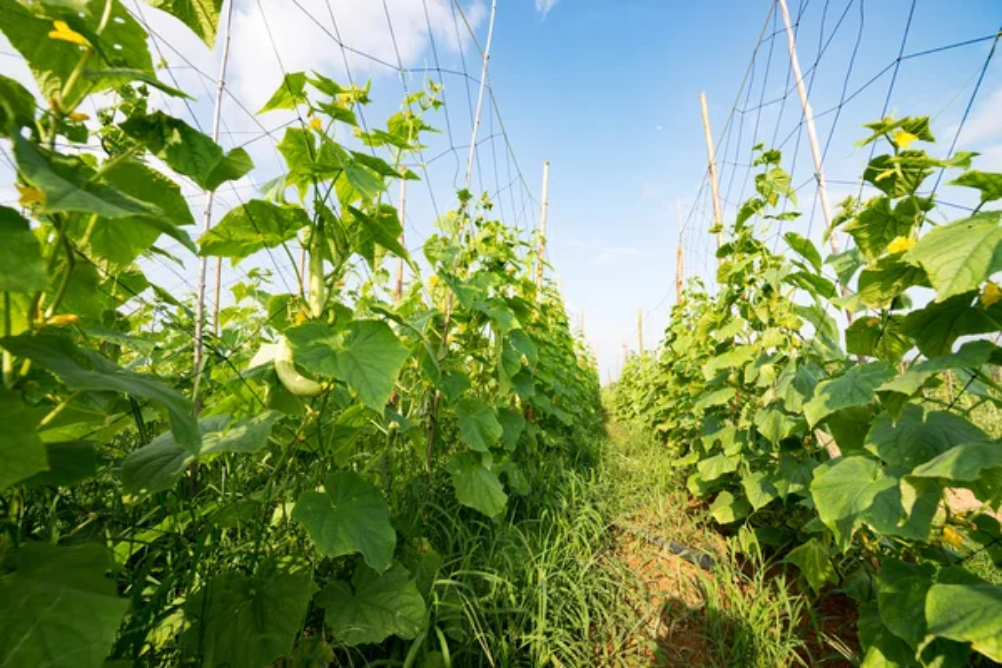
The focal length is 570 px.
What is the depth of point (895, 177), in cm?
101.3
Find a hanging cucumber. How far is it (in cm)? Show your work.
Position in the image: (316, 273)
Opposite edges: (316, 318), (319, 224)
Span in pixels = √((319 - 316)² + (318 - 224)²) = 94 px
Real span ≈ 14.9 cm
Distance = focal length · real span / span in pixels = 570 · 14.9 / 94 = 90.4 cm
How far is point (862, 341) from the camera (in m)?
1.14
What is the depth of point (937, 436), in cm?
92.6
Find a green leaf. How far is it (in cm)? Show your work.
Position in the image: (72, 184)
Opposite edges: (14, 154), (161, 216)
Span in pixels = √((161 - 14)² + (216 - 154)²) = 160 px
Real span ≈ 14.0 cm
Distance = focal length · real span / span in pixels = 570 · 14.0 / 160 = 49.9 cm
